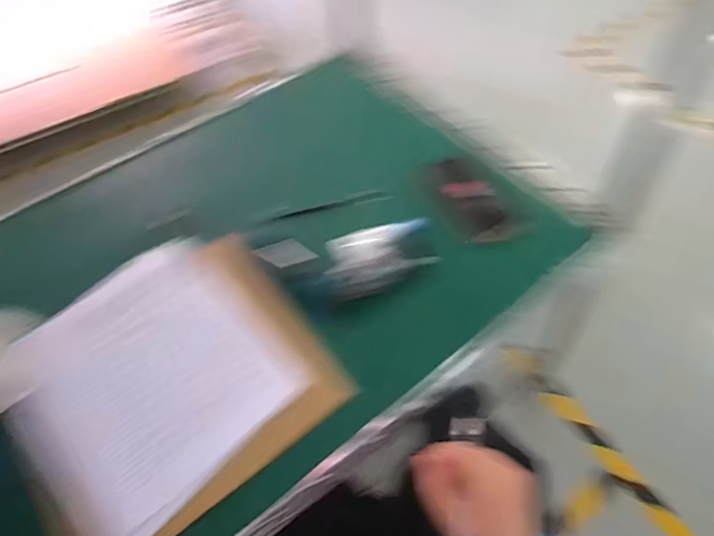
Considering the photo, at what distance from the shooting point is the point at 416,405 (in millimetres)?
501

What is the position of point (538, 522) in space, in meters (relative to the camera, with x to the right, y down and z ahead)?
(0.161, 0.226, 0.384)

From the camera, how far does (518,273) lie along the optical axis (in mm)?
633

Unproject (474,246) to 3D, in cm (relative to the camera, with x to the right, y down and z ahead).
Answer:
(16.3, -3.0, 62.0)

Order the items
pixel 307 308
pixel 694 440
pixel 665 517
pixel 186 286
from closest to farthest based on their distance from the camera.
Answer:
pixel 307 308, pixel 186 286, pixel 665 517, pixel 694 440

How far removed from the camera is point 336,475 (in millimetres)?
487

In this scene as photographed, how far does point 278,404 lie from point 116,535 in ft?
0.613

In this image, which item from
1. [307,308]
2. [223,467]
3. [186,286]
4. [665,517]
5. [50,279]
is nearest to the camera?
[223,467]

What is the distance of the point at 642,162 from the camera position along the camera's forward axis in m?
1.346

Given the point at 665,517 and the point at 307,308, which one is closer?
the point at 307,308

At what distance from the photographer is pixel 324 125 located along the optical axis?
128.4cm

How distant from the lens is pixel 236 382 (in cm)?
53.6

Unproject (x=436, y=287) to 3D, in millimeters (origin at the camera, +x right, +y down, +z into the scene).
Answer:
(111, 27, 630)

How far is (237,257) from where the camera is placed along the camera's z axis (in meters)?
0.626

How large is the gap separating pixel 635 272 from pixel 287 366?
1208 millimetres

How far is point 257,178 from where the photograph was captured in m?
1.252

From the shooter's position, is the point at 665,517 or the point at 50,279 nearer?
the point at 50,279

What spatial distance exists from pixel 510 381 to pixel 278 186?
0.804 meters

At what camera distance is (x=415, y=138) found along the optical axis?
4.590 feet

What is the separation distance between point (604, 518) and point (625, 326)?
0.571 m

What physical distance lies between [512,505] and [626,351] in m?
1.157

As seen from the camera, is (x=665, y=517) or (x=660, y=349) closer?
(x=665, y=517)

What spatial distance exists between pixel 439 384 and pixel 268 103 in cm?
89.5
